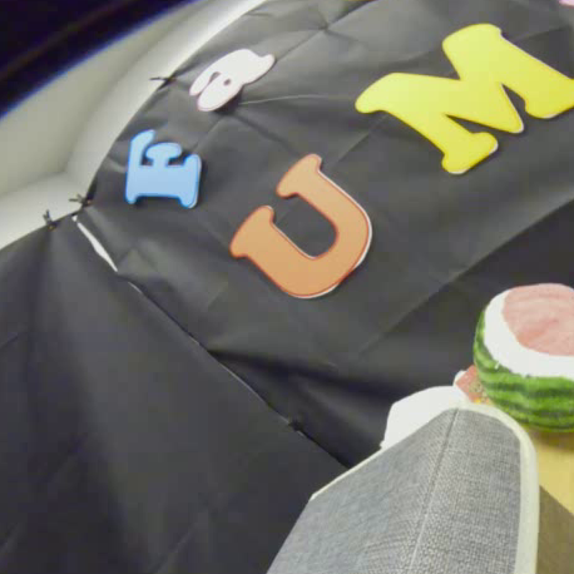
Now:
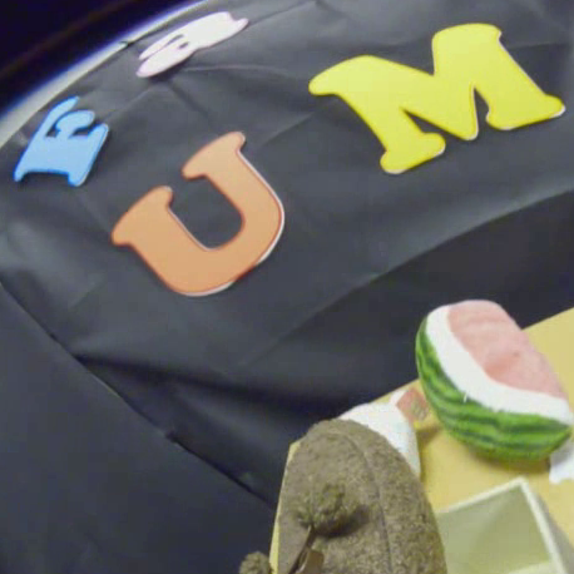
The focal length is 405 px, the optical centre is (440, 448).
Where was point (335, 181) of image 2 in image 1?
[407, 187]
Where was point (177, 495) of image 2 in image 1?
[292, 476]
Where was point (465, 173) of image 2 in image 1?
[524, 165]
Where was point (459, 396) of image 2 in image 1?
[493, 365]
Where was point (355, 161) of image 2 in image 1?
[420, 167]
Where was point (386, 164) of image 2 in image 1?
[448, 167]
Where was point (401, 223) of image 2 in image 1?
[476, 219]
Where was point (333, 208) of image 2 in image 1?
[413, 212]
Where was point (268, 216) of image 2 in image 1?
[357, 224]
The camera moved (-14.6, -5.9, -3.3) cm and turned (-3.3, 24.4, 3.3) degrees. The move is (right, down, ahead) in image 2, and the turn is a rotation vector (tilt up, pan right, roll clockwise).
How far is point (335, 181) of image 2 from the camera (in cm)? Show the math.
Match in image 1: (407, 187)
Lens distortion: too large to triangulate
Depth by eye ~ 50.4 cm
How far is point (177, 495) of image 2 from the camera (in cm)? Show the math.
Match in image 1: (292, 476)
Lens distortion: too large to triangulate
Depth by eye ~ 77.8 cm
